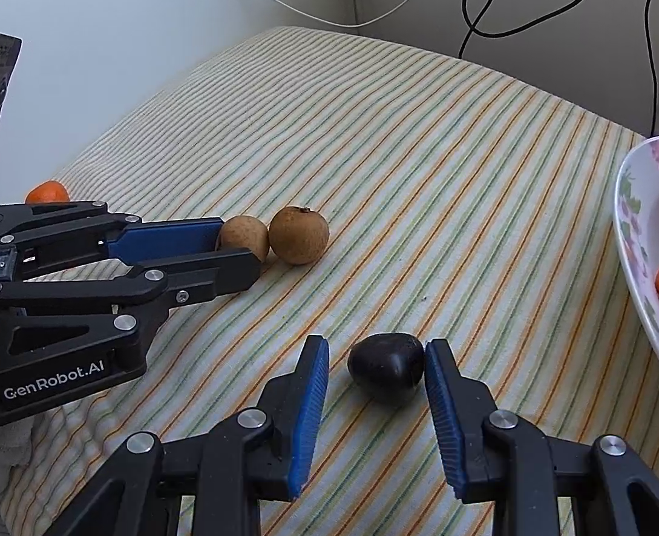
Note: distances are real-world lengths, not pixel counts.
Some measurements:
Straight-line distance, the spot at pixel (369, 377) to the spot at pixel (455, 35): 41.0 cm.
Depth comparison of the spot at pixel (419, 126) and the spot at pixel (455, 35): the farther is the spot at pixel (455, 35).
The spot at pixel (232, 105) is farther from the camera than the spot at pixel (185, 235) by 10.0 cm.
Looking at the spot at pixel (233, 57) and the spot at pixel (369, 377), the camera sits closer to the spot at pixel (369, 377).
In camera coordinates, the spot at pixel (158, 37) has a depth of 28.1 cm.
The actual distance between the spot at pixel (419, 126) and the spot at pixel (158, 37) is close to 27.3 cm.
